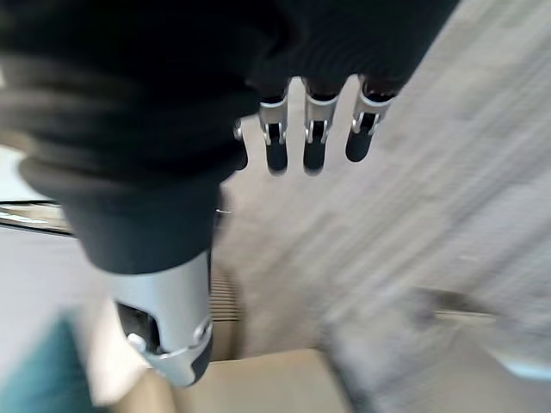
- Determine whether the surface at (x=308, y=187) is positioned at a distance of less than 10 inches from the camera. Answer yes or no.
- No
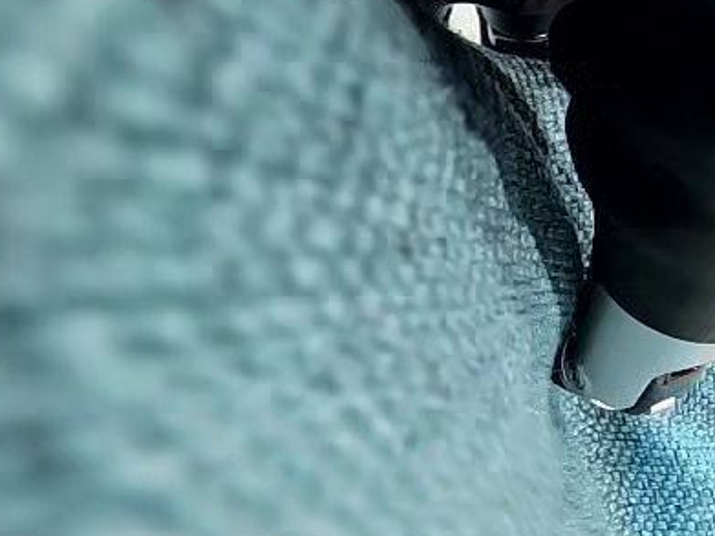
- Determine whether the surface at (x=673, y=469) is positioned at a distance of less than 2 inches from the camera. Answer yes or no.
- No
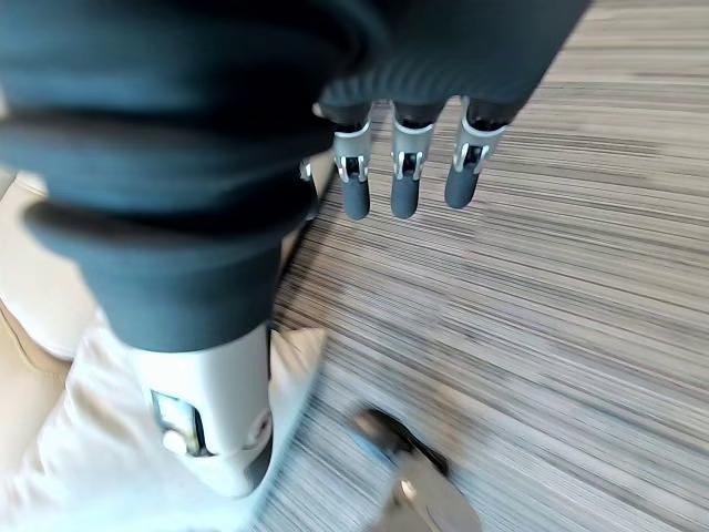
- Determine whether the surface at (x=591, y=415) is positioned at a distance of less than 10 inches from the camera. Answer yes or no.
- No
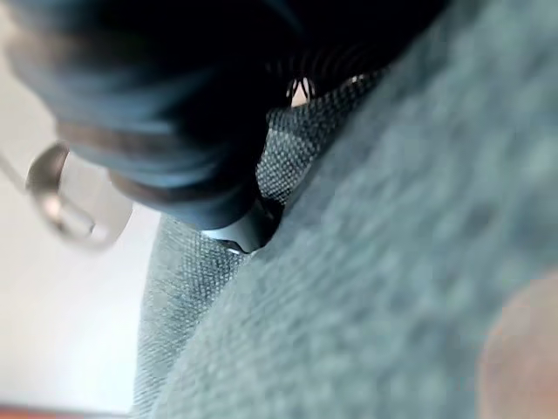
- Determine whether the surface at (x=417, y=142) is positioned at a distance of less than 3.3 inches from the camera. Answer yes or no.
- Yes
